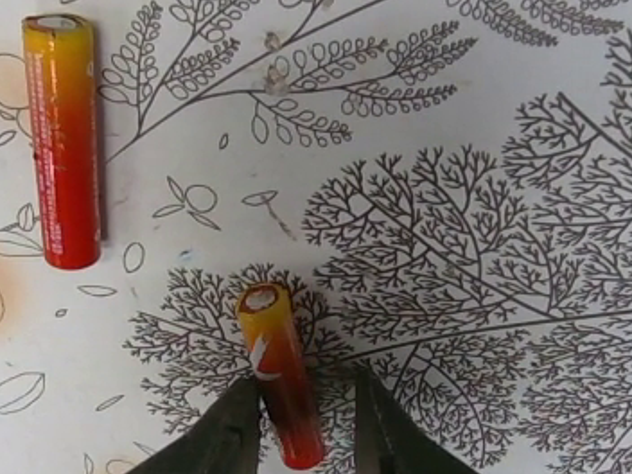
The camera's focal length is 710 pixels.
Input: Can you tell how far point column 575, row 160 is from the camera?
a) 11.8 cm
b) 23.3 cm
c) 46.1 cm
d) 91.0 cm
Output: a) 11.8 cm
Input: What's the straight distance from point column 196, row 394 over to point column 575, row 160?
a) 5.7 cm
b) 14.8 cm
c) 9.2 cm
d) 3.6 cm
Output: c) 9.2 cm
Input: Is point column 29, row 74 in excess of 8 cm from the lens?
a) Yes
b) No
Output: a) Yes
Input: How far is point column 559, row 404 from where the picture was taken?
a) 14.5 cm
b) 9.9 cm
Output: a) 14.5 cm
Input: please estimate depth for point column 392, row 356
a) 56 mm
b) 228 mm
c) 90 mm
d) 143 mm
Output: d) 143 mm
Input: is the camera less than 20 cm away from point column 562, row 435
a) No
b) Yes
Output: b) Yes
